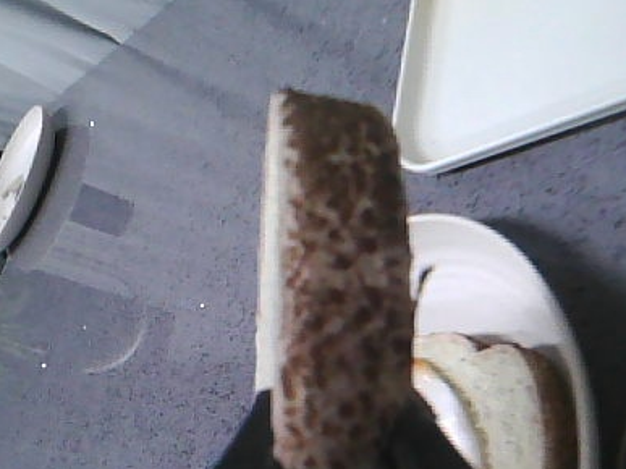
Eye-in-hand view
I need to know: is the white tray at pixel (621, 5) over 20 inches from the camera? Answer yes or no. No.
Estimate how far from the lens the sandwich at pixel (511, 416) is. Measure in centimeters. 25.3 centimeters.
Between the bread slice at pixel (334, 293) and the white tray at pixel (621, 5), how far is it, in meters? 0.265 meters.
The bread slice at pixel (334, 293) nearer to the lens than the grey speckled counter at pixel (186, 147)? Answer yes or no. Yes.
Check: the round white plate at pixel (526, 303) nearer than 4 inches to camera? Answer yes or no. No.
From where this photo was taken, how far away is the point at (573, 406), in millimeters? 246 millimeters.
